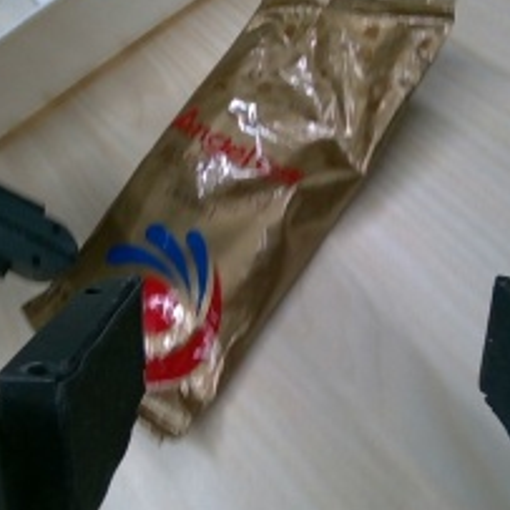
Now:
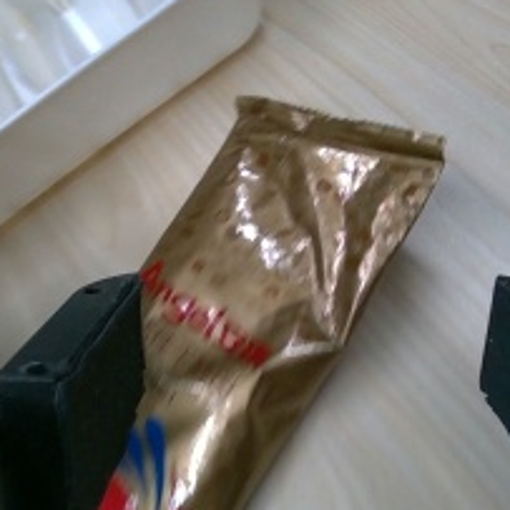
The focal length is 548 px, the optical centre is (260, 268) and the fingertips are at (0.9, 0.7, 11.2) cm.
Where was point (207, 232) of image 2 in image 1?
[239, 87]
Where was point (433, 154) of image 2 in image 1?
[445, 13]
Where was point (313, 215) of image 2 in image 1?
[336, 70]
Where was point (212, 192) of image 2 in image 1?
[244, 54]
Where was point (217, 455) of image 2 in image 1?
[253, 260]
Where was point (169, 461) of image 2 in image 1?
[210, 264]
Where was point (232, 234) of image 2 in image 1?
[263, 88]
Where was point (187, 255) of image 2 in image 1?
[221, 104]
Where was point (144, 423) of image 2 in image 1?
[187, 237]
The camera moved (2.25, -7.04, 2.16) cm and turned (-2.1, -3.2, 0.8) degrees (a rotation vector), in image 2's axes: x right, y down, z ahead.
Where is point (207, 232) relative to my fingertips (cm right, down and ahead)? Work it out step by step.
Match in image 1: (239, 87)
Lens distortion: small
Without the rotation = (239, 87) rotated by (2.1, 3.2, -0.8) degrees = (267, 65)
Shift in y = 65 - 232 = -167 px
Pixels from centre = 65 - 268 = -203 px
Depth = (focal length · move down - pixels from centre · move ahead) / shift = (548 · (-7.04) - (-203) · 2.16) / (-167) = (-3857.92 - (-438.48)) / (-167) = -3419.44 / (-167) = 20.5 cm
Right of the camera = (x - centre x) · depth / focal length = (207 - 260) · 20.5 / 548 = -2.0 cm
Down from the camera = (y - centre y) · depth / focal length = (232 - 268) · 20.5 / 548 = -1.3 cm
From the fingertips = (right, down, depth) - fingertips = (-2.0, -1.3, 20.5) - (0.9, 0.7, 11.2) = (-2.9, -2.0, 9.3) cm
Between the fingers? no
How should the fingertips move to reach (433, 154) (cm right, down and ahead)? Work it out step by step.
Match in image 1: (445, 13)
Lens distortion: small
Without the rotation = (445, 13) rotated by (2.1, 3.2, -0.8) degrees = (480, -20)
Shift in y = -20 - 154 = -174 px
Pixels from centre = -20 - 268 = -288 px
Depth = (focal length · move down - pixels from centre · move ahead) / shift = (548 · (-7.04) - (-288) · 2.16) / (-174) = (-3857.92 - (-622.08)) / (-174) = -3235.84 / (-174) = 18.6 cm
Right of the camera = (x - centre x) · depth / focal length = (433 - 260) · 18.6 / 548 = 5.9 cm
Down from the camera = (y - centre y) · depth / focal length = (154 - 268) · 18.6 / 548 = -3.9 cm
From the fingertips = (right, down, depth) - fingertips = (5.9, -3.9, 18.6) - (0.9, 0.7, 11.2) = (5.0, -4.6, 7.4) cm
Between the fingers? no
